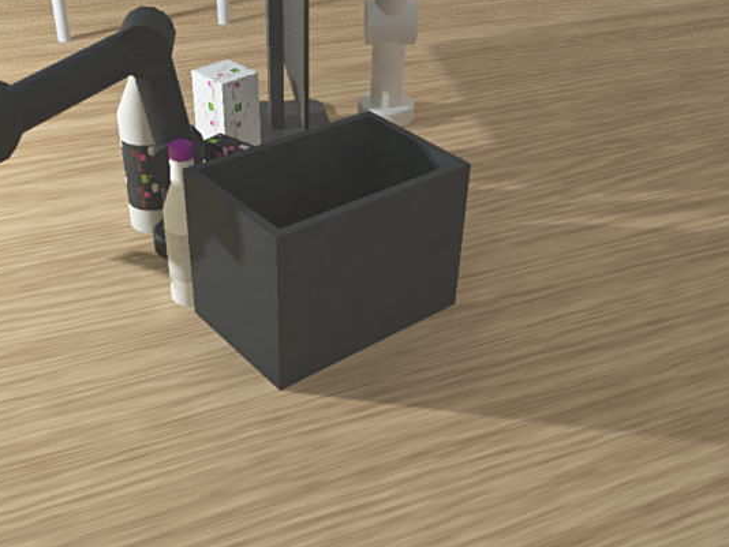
Verify: the surface at 79,186 has smaller depth from the camera than the surface at 335,284. Reply YES or NO.
NO.
the depth at the monitor seen at 287,3? Answer in m.
1.49 m.
distance camera the surface at 477,378
Answer in m.
1.12 m.
Does the surface at 276,87 or the surface at 335,188 sit farther from the camera?
The surface at 276,87.
